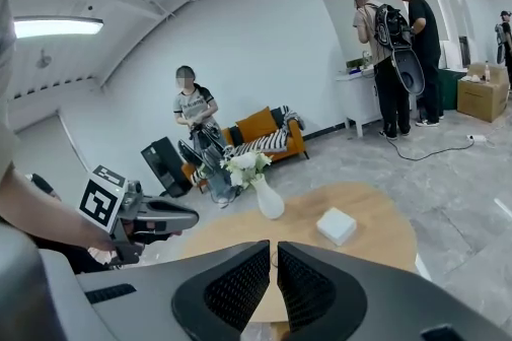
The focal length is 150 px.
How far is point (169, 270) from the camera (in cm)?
6.7
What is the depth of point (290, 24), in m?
1.614
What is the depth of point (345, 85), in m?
1.697
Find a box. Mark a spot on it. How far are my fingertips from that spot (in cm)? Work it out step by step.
Where the fingertips would meet: pixel (265, 239), depth: about 10.7 cm
Box: pixel (336, 225), depth: about 44.5 cm
Forward = object depth - fingertip depth = 44.5 - 10.7 = 33.8 cm
Right of the fingertips: about 20.0 cm
Down from the fingertips: about 13.1 cm
Total distance = sqrt(forward^2 + right^2 + down^2) = sqrt(33.8^2 + 20.0^2 + 13.1^2) = 41.4 cm
